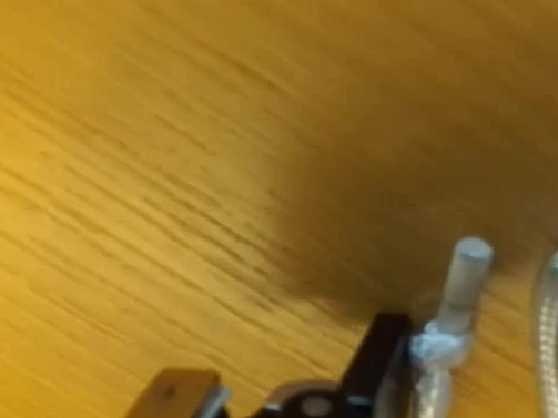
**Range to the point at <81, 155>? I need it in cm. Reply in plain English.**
Close to 16.0 cm.

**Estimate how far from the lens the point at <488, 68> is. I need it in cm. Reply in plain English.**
The camera is 13.7 cm from the point at <488, 68>.

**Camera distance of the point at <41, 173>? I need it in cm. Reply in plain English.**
16.3 cm, roughly.

